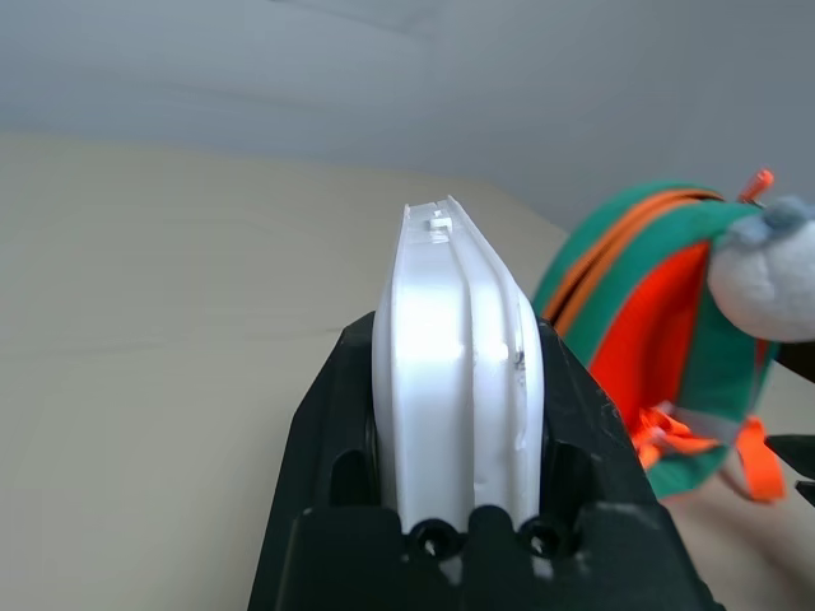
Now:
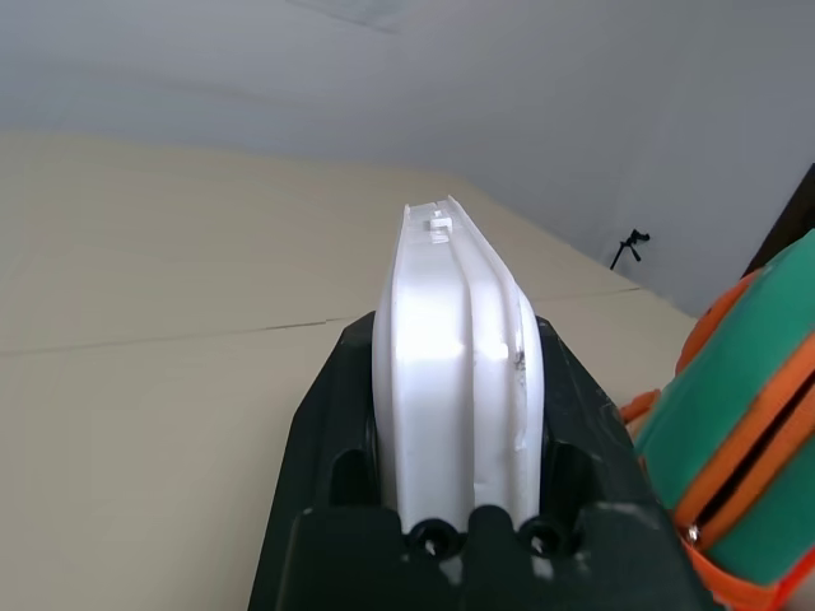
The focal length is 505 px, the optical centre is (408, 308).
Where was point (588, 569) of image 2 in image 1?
on the gripper
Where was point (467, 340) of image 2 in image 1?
moved
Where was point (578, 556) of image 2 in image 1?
on the gripper
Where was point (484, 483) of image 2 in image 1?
moved
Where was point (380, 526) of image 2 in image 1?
on the gripper
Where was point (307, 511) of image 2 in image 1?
on the gripper
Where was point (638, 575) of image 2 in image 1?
on the gripper
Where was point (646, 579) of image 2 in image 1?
on the gripper
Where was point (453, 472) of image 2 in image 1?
moved
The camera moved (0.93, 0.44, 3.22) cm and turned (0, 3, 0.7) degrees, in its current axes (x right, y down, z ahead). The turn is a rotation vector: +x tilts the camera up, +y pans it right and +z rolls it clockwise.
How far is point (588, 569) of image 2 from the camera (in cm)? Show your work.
In image 1: it moves with the camera, so can't triangulate
Depth ≈ 5.6 cm
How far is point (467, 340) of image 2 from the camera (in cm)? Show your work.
In image 1: it moved, so can't triangulate
Depth ≈ 7.9 cm
